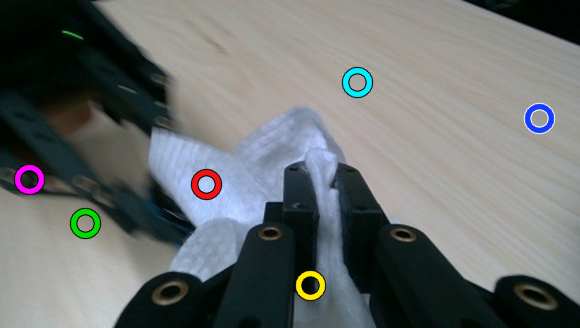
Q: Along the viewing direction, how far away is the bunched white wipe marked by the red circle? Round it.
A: about 0.12 meters
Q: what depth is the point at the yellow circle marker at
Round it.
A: about 0.08 meters
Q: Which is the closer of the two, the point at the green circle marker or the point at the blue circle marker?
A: the point at the green circle marker
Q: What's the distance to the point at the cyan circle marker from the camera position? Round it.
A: about 0.28 meters
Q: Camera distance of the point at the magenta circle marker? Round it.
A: about 0.11 meters
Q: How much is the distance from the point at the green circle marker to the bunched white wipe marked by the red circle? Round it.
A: about 0.12 meters
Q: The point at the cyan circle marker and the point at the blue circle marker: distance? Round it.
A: about 0.16 meters
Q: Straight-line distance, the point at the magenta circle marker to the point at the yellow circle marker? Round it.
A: about 0.12 meters
